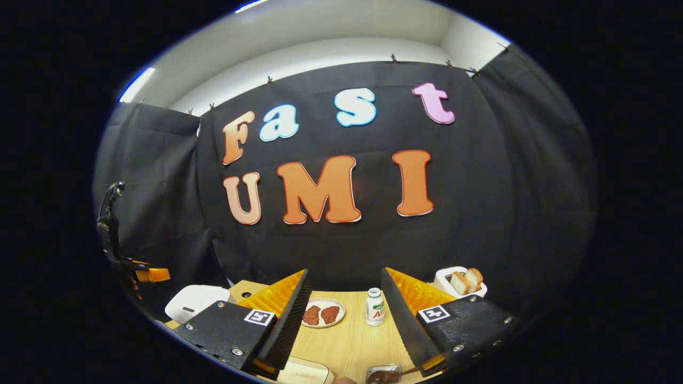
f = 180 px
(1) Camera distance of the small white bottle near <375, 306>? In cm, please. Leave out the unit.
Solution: 38.4
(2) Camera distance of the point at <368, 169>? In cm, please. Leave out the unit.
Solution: 68.5
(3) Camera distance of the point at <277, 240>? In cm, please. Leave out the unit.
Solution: 75.8
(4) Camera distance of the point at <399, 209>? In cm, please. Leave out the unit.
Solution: 68.1
